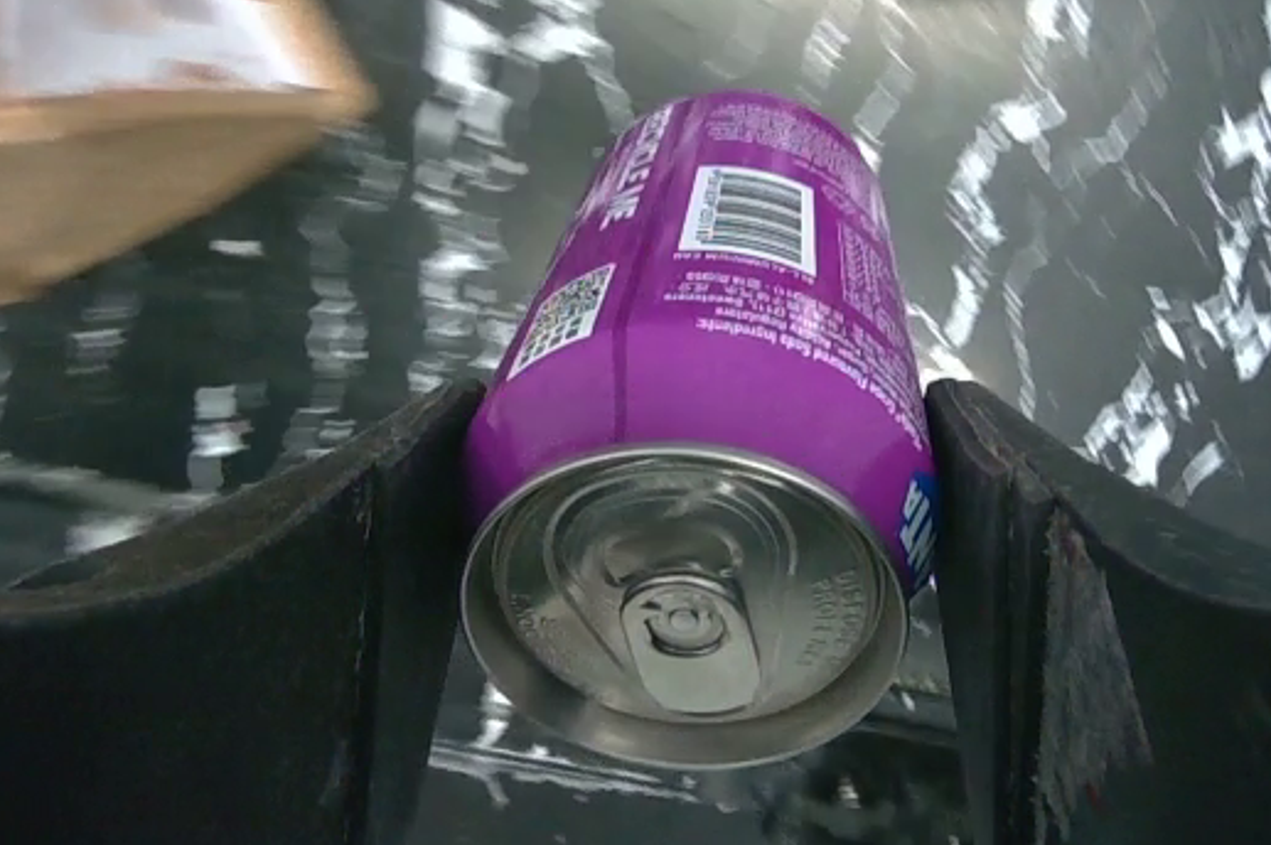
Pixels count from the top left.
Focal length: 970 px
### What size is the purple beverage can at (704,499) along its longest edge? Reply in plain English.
Lengthwise, the purple beverage can at (704,499) comes in at around 4.3 inches.

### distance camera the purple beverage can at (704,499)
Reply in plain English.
The purple beverage can at (704,499) sits 4.2 inches from the camera.

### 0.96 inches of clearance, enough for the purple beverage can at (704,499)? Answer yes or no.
no

